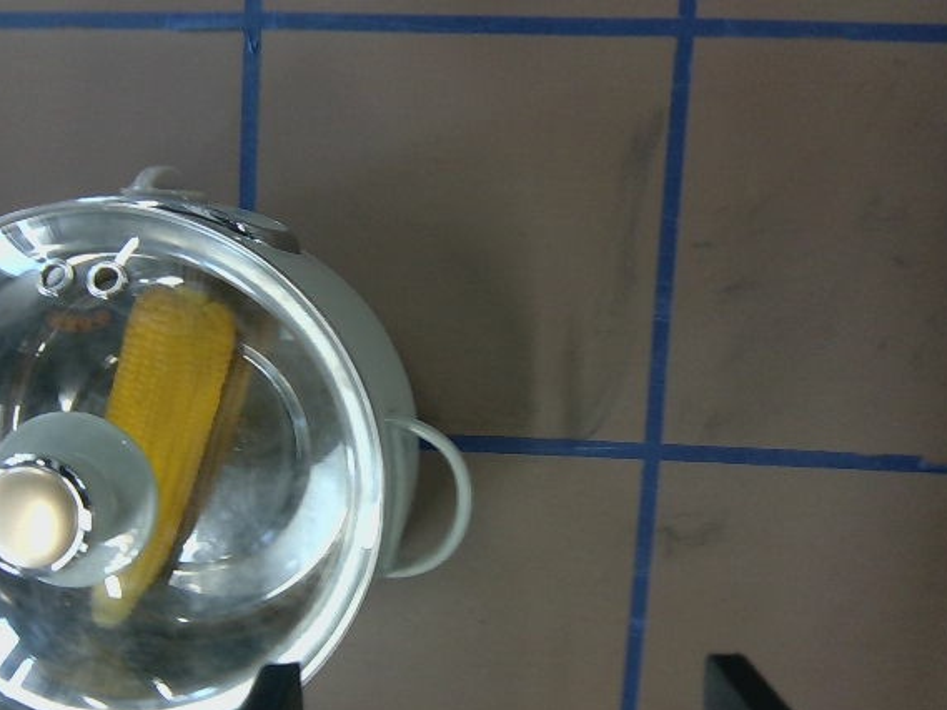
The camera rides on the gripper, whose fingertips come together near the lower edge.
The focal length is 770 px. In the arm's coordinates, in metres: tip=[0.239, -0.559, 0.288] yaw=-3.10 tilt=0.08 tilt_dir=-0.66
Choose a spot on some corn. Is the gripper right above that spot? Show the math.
Corn: at (180, 341)
Going straight down, the gripper lands at: (496, 478)
Gap right in the picture ≈ -0.147 m
Gap up in the picture ≈ 0.080 m
Picture right, in the arm's axes = (cos(yaw), sin(yaw)) = (cos(-3.10), sin(-3.10)) = (-0.999, -0.042)
Picture up, in the arm's axes = (-sin(yaw), cos(yaw)) = (0.042, -0.999)
Move = gap right × picture right + gap up × picture up = -0.147 × (-0.999, -0.042) + 0.080 × (0.042, -0.999) = (0.150, -0.074) m
Goal = tip + move = (0.239, -0.559) + (0.150, -0.074) = (0.389, -0.633) m
Distance to move = √(0.150² + (-0.074)²) = 0.167 m
Lined up (within 0.02 m)? 0.167 ≥ 0.02, so no
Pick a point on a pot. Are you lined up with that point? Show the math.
Pot: at (165, 431)
Going straight down, the gripper lands at: (496, 478)
Gap right in the picture ≈ -0.157 m
Gap up in the picture ≈ 0.038 m
Picture right, in the arm's axes = (cos(yaw), sin(yaw)) = (cos(-3.10), sin(-3.10)) = (-0.999, -0.042)
Picture up, in the arm's axes = (-sin(yaw), cos(yaw)) = (0.042, -0.999)
Move = gap right × picture right + gap up × picture up = -0.157 × (-0.999, -0.042) + 0.038 × (0.042, -0.999) = (0.158, -0.031) m
Goal = tip + move = (0.239, -0.559) + (0.158, -0.031) = (0.397, -0.590) m
Distance to move = √(0.158² + (-0.031)²) = 0.161 m
Lined up (within 0.02 m)? 0.161 ≥ 0.02, so no
